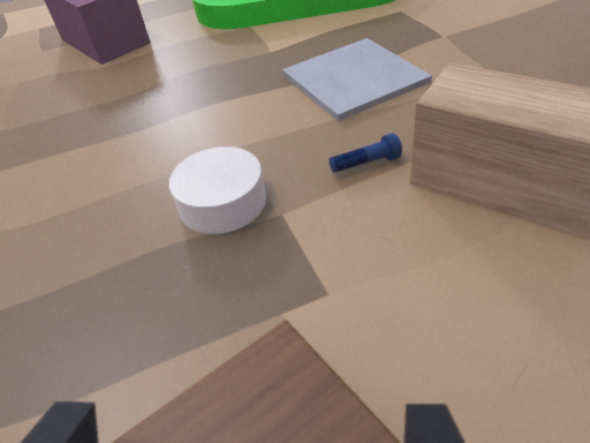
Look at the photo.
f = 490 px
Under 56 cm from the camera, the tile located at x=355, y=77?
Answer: yes
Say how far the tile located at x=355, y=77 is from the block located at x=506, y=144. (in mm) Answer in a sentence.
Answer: The tile located at x=355, y=77 and the block located at x=506, y=144 sit about 126 mm from each other.
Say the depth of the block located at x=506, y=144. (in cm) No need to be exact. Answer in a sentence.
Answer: The distance from the camera to the block located at x=506, y=144 is 18 cm.
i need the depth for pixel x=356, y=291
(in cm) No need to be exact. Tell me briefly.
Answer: Measured from the camera, pixel x=356, y=291 is 19 cm away.
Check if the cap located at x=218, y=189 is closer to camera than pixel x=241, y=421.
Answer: no
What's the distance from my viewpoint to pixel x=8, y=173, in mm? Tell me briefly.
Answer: Pixel x=8, y=173 appears at a camera distance of 265 mm.
